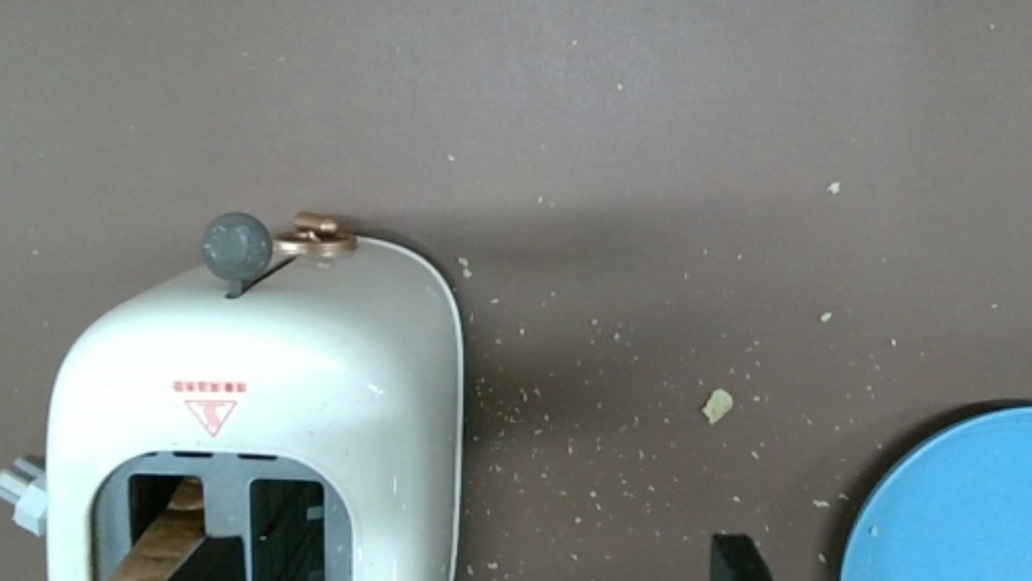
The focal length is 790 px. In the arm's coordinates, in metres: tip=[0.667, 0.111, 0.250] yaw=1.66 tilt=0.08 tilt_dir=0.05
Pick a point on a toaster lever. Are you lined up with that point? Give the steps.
Toaster lever: at (236, 242)
Where the gripper would land: (513, 288)
Error right in the picture ≈ -0.089 m
Error up in the picture ≈ 0.049 m
Picture right, in the arm's axes = (cos(yaw), sin(yaw)) = (cos(1.66), sin(1.66)) = (-0.089, 0.996)
Picture up, in the arm's axes = (-sin(yaw), cos(yaw)) = (-0.996, -0.089)
Move = error right × picture right + error up × picture up = -0.089 × (-0.089, 0.996) + 0.049 × (-0.996, -0.089) = (-0.041, -0.093) m
Goal = tip + move = (0.667, 0.111) + (-0.041, -0.093) = (0.626, 0.018) m
Length of the move = √((-0.041)² + (-0.093)²) = 0.102 m
Lined up (within 0.02 m)? 0.102 ≥ 0.02, so no
